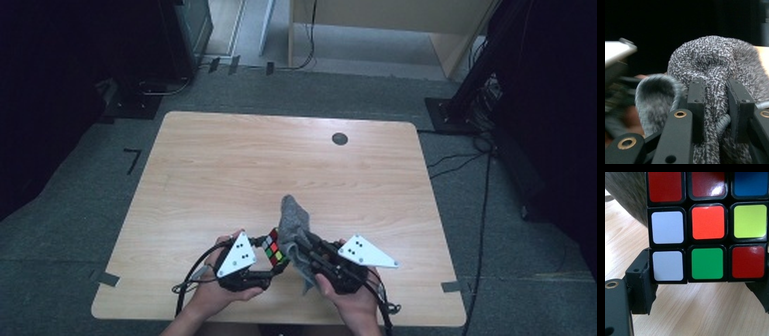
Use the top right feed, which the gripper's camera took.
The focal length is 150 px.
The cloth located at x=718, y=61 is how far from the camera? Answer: About 4.3 inches
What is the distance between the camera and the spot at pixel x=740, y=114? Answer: About 2.9 inches
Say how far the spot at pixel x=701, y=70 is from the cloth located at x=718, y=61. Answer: About 0.6 inches
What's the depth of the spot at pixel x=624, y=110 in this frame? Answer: About 7.0 inches
